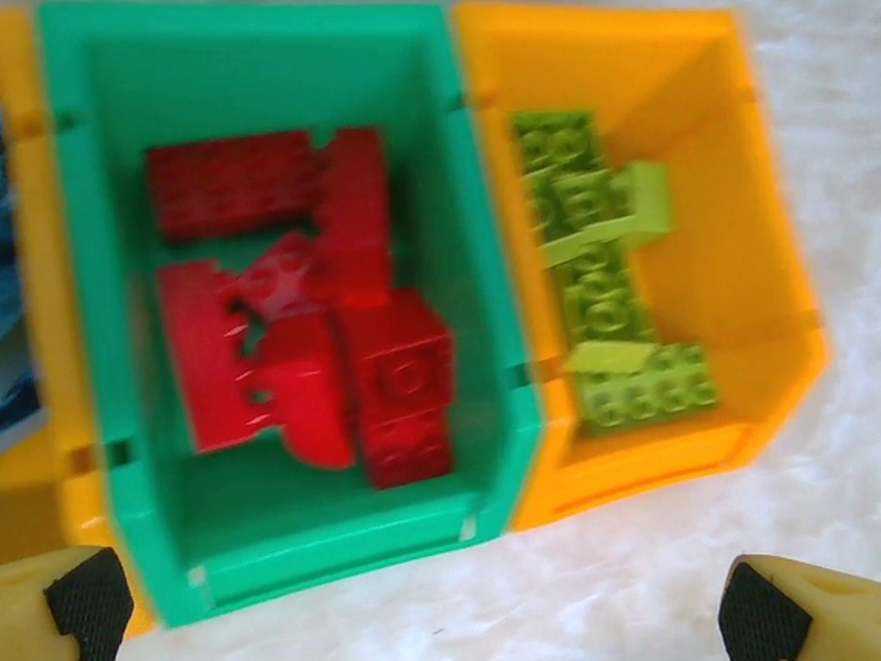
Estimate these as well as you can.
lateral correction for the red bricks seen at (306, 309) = left
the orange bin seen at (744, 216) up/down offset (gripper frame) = 2 cm up
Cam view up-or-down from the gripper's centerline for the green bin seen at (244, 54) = up
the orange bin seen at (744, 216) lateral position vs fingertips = 13 cm right
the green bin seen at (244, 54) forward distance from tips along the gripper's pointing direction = 14 cm
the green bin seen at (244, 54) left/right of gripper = left
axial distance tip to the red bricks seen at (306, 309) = 14 cm
